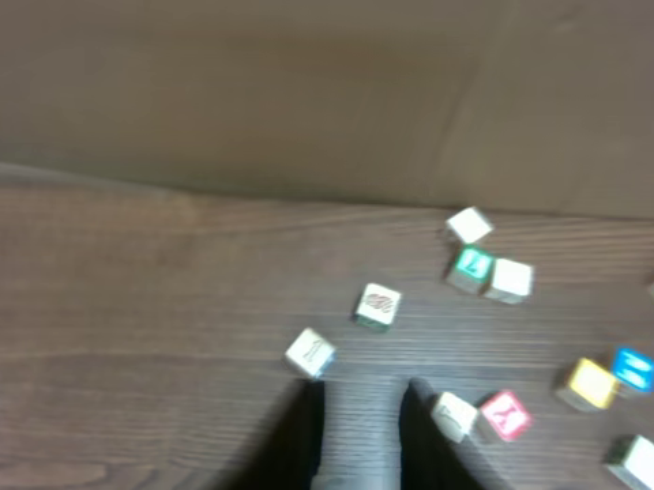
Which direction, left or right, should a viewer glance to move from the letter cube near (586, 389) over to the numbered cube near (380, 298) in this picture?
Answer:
left
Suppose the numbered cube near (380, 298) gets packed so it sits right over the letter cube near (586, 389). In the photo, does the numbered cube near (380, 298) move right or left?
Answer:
right
